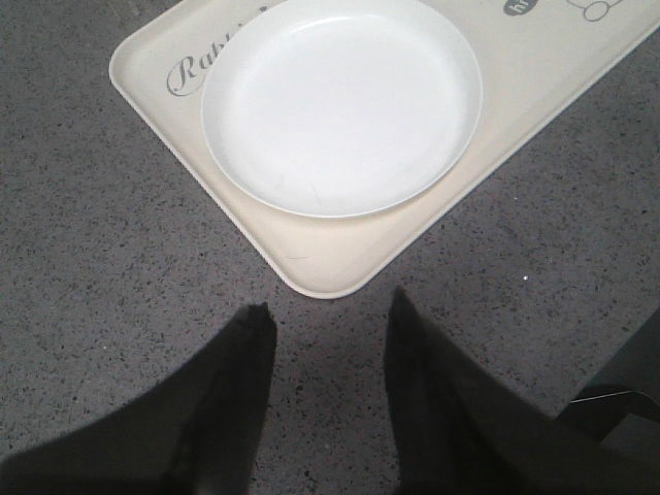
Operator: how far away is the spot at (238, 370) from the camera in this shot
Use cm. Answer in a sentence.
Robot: The camera is 9.3 cm from the spot at (238, 370).
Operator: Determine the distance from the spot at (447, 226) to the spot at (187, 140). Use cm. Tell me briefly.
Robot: About 18.8 cm apart.
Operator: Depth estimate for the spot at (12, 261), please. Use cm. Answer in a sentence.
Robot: I'd say 33.4 cm.
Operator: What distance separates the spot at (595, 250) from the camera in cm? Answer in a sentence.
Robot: Its depth is about 29.0 cm.
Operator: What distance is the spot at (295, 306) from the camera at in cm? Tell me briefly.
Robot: 29.8 cm, roughly.
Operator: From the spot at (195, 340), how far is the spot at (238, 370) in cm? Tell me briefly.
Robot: Somewhere around 21.6 cm.
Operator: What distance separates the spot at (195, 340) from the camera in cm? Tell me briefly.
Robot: Somewhere near 29.7 cm.
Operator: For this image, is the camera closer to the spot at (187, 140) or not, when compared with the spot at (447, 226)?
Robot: no
